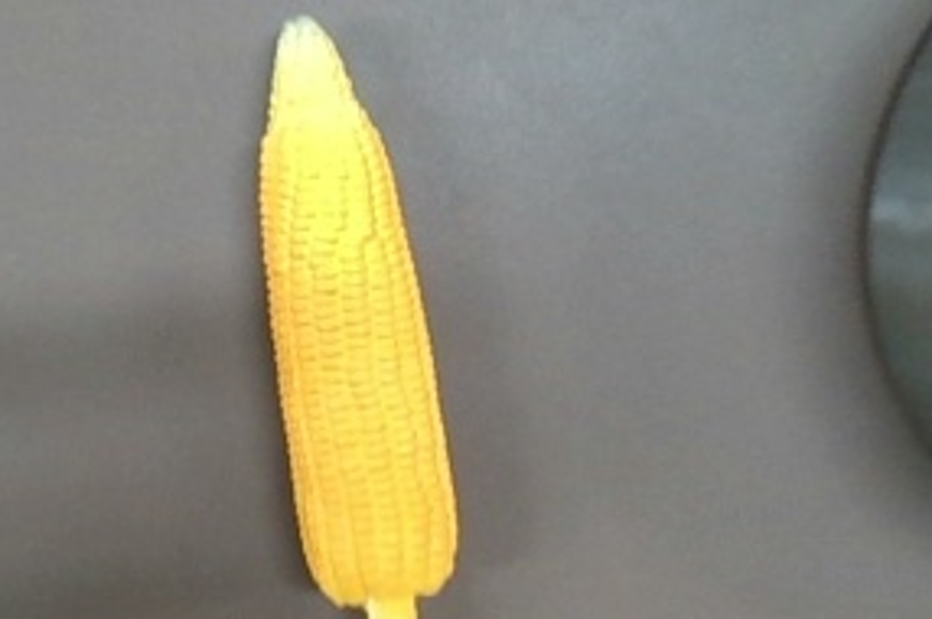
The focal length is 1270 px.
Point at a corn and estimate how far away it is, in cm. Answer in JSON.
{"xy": [373, 477], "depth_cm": 37.8}
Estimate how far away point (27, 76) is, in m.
0.406
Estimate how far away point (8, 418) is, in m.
0.428
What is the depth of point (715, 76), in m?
0.401
